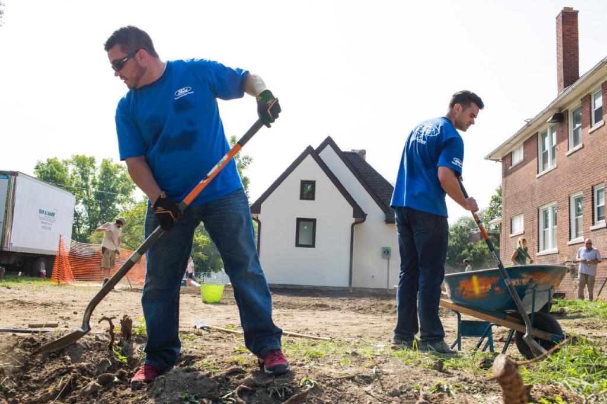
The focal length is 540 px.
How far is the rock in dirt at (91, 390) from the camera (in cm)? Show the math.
Edges: (80, 396), (98, 382)
True size ~ 12.0 cm
Size in the image = sqrt((98 - 80)**2 + (396 - 382)**2) = 23 px
Distance from the camera = focal length * true size / size in the image = 540 * 12.0 / 23 = 281.7 cm
